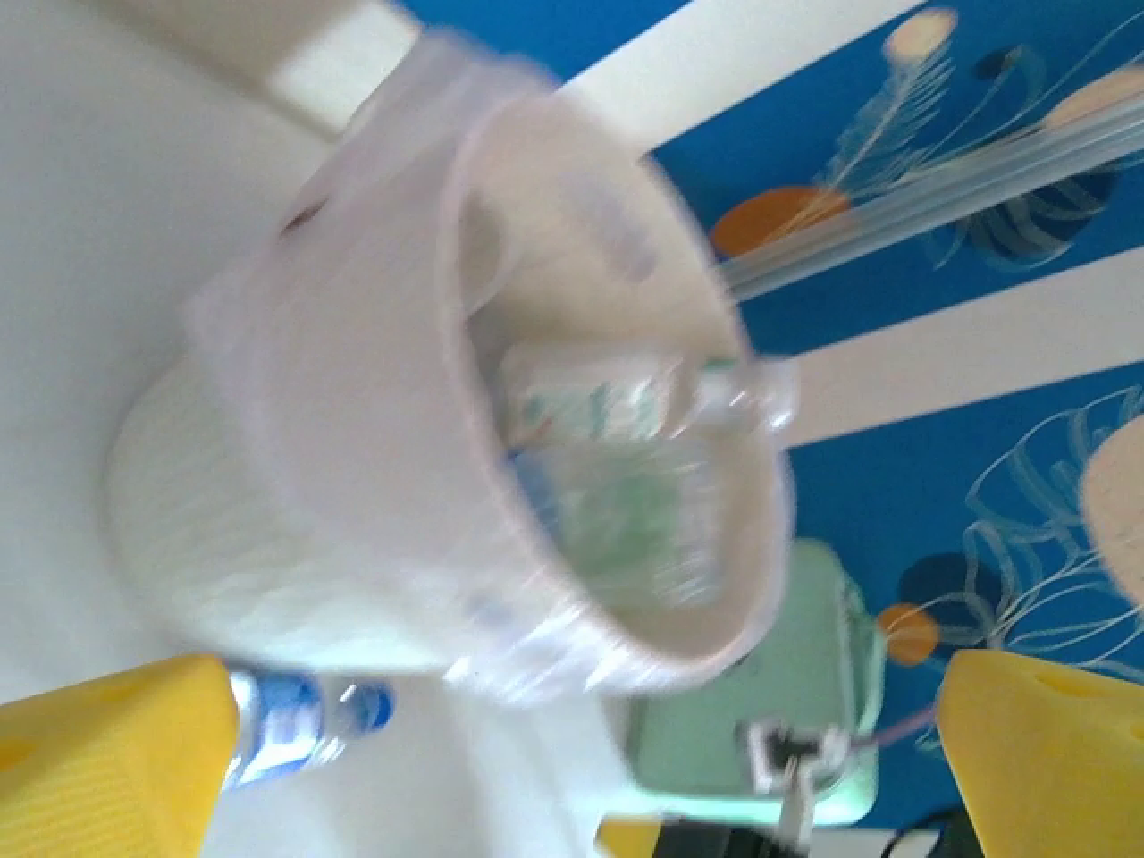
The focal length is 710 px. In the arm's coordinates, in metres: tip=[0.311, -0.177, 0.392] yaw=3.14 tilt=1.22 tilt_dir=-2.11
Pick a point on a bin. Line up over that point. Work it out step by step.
Bin: at (322, 517)
Where the gripper would land: left of the image
Offset right in the image ≈ 0.054 m
Offset up in the image ≈ 0.076 m
Image right, in the arm's axes = (cos(yaw), sin(yaw)) = (cos(3.14), sin(3.14)) = (-1.000, 0.002)
Image up, in the arm's axes = (-sin(yaw), cos(yaw)) = (-0.002, -1.000)
Move = offset right × image right + offset up × image up = 0.054 × (-1.000, 0.002) + 0.076 × (-0.002, -1.000) = (-0.054, -0.076) m
Target = tip + move = (0.311, -0.177) + (-0.054, -0.076) = (0.257, -0.253) m
Distance to move = √((-0.054)² + (-0.076)²) = 0.093 m
Lined up to begin with (within 0.02 m)? 0.093 ≥ 0.02, so no
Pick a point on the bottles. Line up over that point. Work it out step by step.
Bottles: at (626, 420)
Where the gripper would land: left of the image
Offset right in the image ≈ 0.203 m
Offset up in the image ≈ 0.167 m
Image right, in the arm's axes = (cos(yaw), sin(yaw)) = (cos(3.14), sin(3.14)) = (-1.000, 0.002)
Image up, in the arm's axes = (-sin(yaw), cos(yaw)) = (-0.002, -1.000)
Move = offset right × image right + offset up × image up = 0.203 × (-1.000, 0.002) + 0.167 × (-0.002, -1.000) = (-0.203, -0.167) m
Target = tip + move = (0.311, -0.177) + (-0.203, -0.167) = (0.108, -0.344) m
Distance to move = √((-0.203)² + (-0.167)²) = 0.263 m
Lined up to begin with (within 0.02 m)? 0.263 ≥ 0.02, so no
